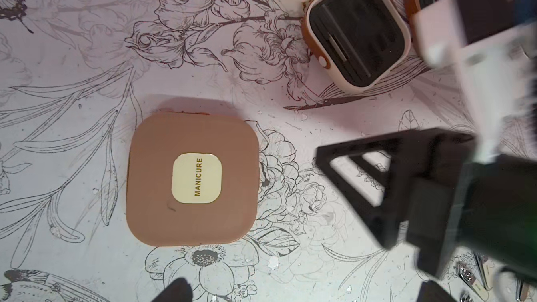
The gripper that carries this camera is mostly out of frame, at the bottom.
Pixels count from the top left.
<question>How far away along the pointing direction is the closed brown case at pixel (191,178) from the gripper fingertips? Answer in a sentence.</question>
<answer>For the fingertips to be even with the closed brown case at pixel (191,178), the arm must advance 5 in.</answer>
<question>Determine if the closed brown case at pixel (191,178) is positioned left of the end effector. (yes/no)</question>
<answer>yes</answer>
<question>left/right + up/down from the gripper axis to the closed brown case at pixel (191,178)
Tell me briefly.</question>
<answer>Shift 4 in left and 2 in down.</answer>
